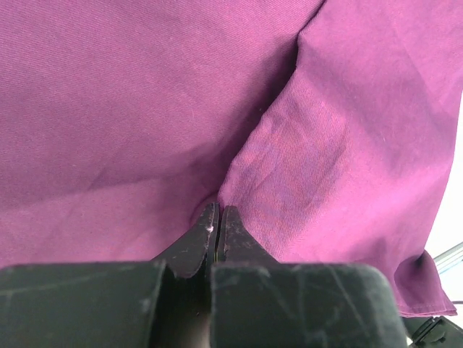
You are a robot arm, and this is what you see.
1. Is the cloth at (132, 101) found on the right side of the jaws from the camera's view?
no
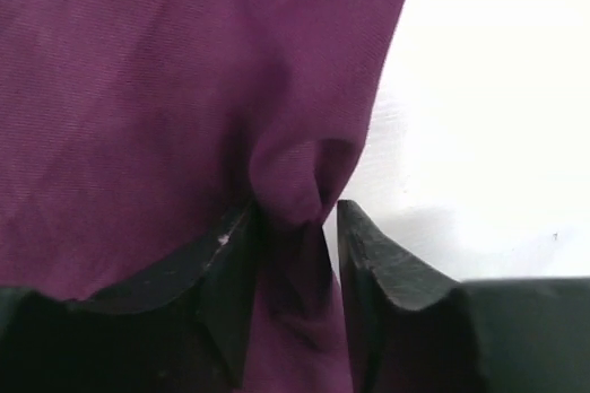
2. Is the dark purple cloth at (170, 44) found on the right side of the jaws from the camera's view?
no
